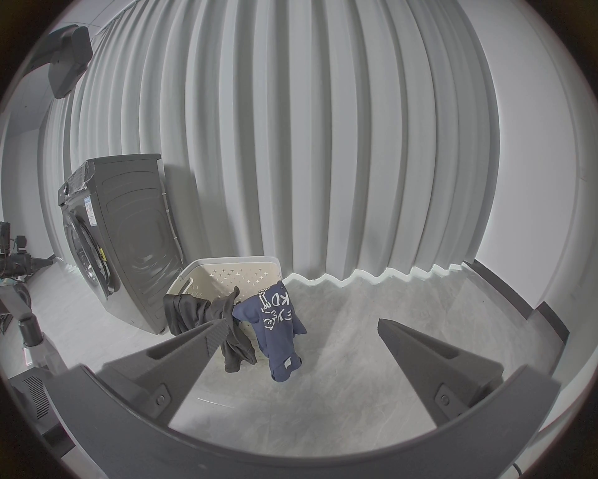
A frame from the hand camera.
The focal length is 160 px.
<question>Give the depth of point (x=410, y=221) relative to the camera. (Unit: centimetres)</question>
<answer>About 84.7cm.</answer>
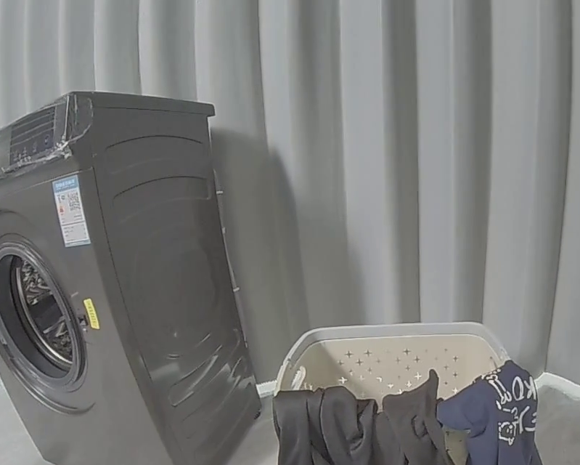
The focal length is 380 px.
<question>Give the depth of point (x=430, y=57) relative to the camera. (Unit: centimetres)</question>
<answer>About 86.4cm.</answer>
